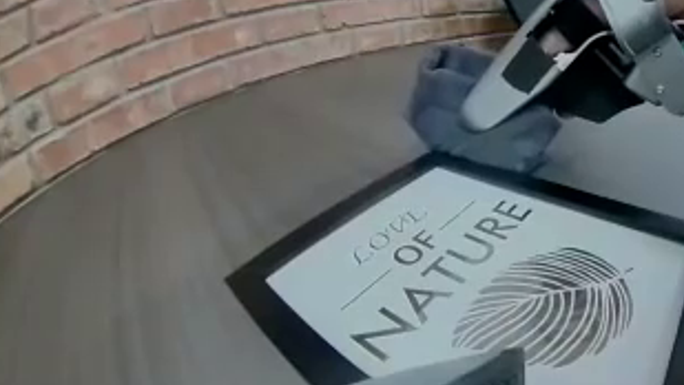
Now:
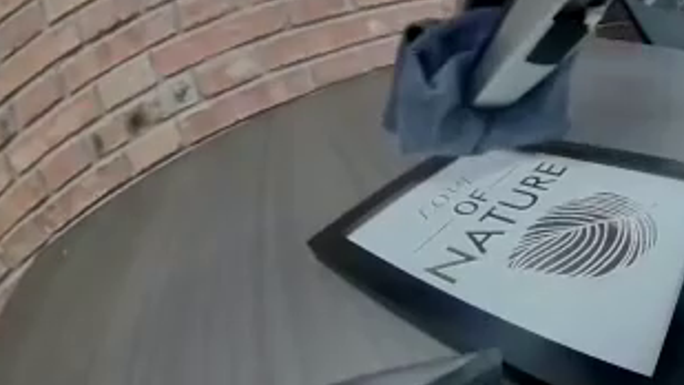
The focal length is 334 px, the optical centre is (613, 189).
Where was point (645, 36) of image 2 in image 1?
hidden
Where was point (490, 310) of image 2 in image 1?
out of view
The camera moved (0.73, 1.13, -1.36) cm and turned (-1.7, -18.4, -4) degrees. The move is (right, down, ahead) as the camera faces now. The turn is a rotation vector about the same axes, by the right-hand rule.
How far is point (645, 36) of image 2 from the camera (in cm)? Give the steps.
In image 1: hidden, so can't triangulate
Depth ≈ 79.1 cm
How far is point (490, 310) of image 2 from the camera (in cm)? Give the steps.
In image 1: out of view, so can't triangulate
Depth ≈ 12.4 cm
